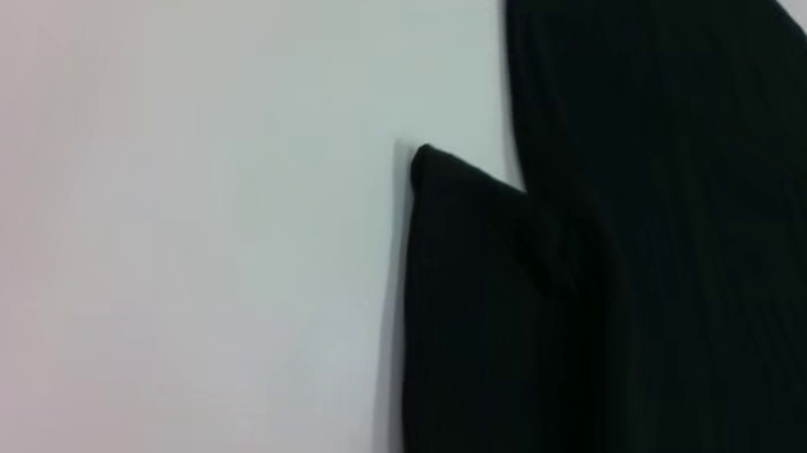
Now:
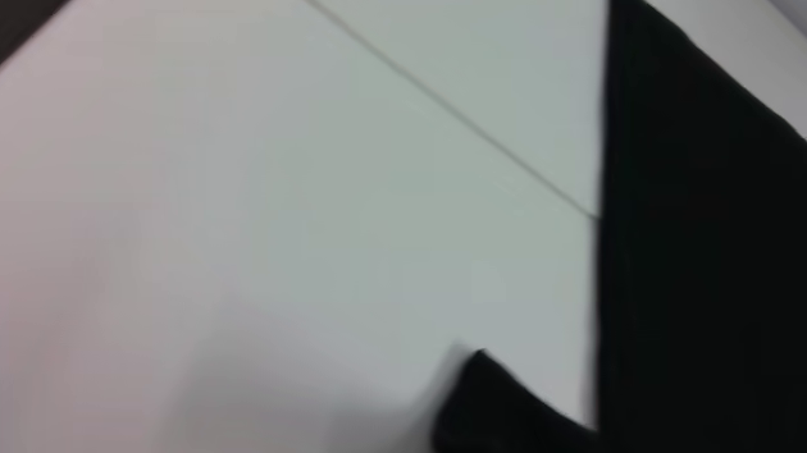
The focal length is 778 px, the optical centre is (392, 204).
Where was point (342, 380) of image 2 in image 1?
[227, 82]
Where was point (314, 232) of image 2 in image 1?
out of view
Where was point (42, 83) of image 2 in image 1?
out of view
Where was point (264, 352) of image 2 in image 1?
[129, 36]
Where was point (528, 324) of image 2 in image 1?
[440, 64]
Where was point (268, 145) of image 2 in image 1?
out of view
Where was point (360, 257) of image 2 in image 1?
out of view
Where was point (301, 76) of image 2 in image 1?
out of view
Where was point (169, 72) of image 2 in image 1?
out of view
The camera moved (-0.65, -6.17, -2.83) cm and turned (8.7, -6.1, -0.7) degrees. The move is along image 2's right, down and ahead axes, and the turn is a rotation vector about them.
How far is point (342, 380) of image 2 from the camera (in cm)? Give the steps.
Same point in image 1: (227, 82)
Lens distortion: small
Corrected for the turn = (227, 82) rotated by (-8.7, 6.1, 0.7) degrees = (314, 201)
Disparity in y = 201 − 380 = -179 px
Pixels from centre = 201 − 204 = -3 px
Depth = (focal length × move down − pixels from centre × move ahead) / disparity = (778 × (-6.17) − (-3) × (-2.83)) / (-179) = (-4800.26 − 8.49) / (-179) = -4808.75 / (-179) = 26.9 cm
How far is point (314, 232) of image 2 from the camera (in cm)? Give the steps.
Same point in image 1: out of view, so can't triangulate
Depth ≈ 29.6 cm
